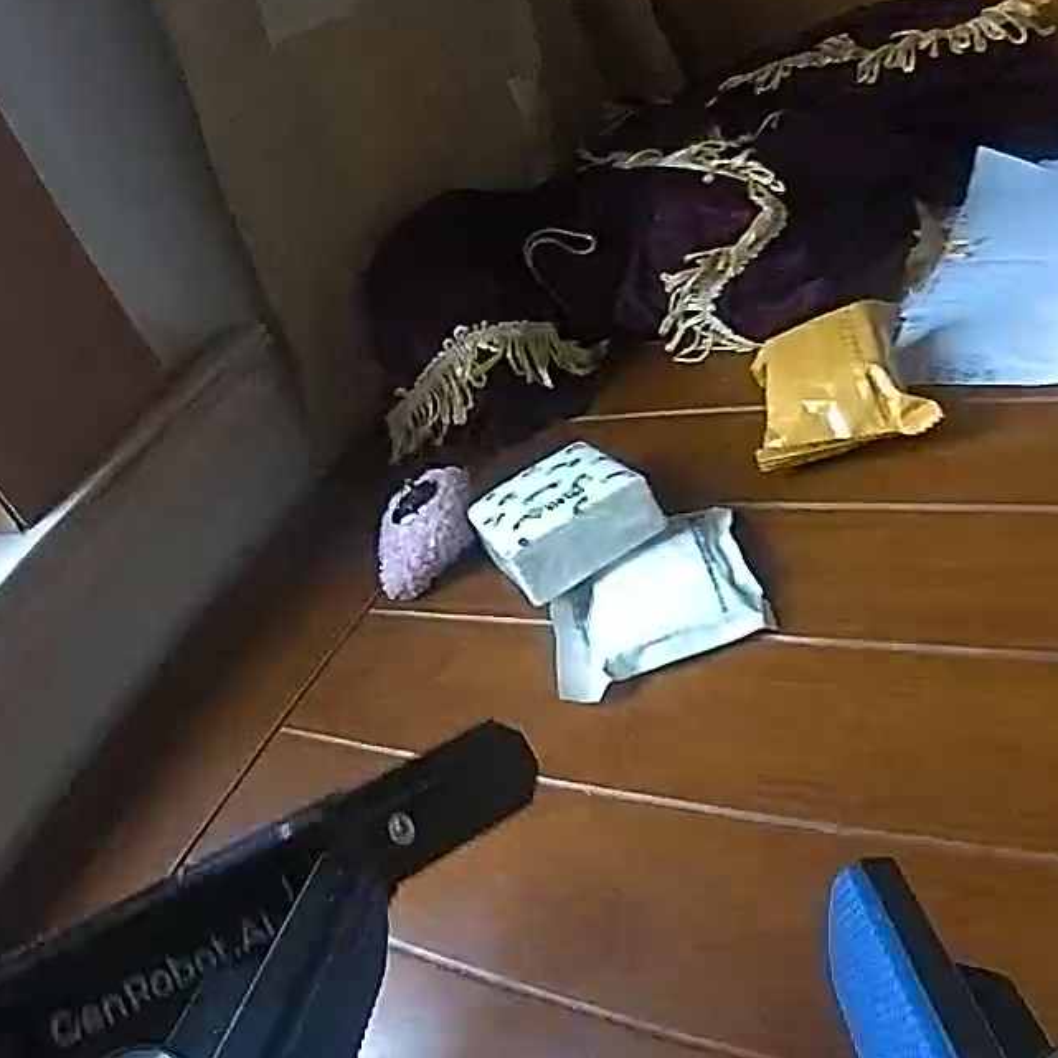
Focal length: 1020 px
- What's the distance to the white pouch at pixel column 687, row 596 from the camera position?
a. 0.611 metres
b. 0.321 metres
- b.
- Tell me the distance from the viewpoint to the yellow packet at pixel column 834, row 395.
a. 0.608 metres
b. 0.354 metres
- b.
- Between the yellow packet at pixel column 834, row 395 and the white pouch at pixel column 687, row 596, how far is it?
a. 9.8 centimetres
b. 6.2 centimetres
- a.
